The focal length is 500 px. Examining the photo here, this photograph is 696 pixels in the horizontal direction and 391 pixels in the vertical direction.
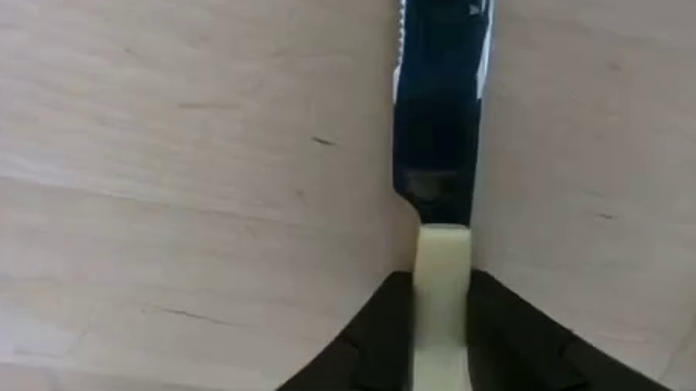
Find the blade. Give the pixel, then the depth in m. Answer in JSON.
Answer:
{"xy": [441, 53], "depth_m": 0.078}

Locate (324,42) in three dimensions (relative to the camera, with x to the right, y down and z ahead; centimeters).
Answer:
(-0.4, -2.4, 8.0)

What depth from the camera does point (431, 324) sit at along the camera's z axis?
95 millimetres

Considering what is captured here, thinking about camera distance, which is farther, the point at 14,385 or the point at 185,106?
the point at 14,385

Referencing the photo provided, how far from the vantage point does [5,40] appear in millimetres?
82

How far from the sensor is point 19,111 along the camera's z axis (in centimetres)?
8.6

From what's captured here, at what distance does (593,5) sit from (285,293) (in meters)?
0.075

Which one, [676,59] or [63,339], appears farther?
[63,339]

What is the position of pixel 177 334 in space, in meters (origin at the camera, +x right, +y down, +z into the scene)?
(-0.035, 0.029, 0.105)

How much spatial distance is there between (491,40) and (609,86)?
0.022 meters

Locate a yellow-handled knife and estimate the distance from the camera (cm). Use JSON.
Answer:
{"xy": [441, 159], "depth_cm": 8.4}

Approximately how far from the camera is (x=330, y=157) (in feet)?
0.290

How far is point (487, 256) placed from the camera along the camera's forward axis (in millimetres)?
96

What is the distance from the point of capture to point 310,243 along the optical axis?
0.313 feet

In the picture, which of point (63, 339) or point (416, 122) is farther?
point (63, 339)

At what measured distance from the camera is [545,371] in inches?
2.42

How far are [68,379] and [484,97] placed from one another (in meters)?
0.104

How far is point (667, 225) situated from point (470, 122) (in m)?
0.047

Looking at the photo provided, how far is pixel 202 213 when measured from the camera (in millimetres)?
93
